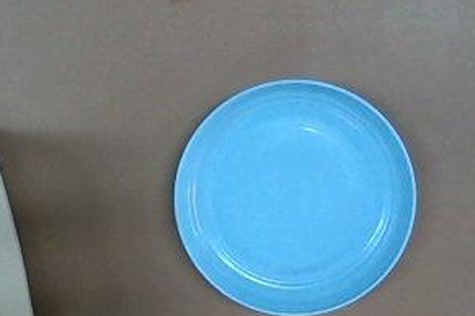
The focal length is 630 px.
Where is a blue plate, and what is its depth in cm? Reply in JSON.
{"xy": [297, 176], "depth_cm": 53.3}
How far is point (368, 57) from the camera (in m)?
0.53
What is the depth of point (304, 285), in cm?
54.4
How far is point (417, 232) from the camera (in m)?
0.55
